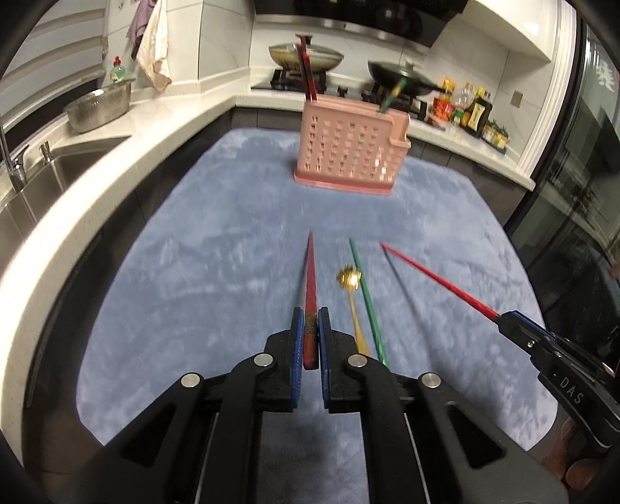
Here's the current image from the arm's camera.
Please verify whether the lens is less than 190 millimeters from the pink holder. No
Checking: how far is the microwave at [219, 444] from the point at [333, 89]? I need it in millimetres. No microwave in view, so I can't say.
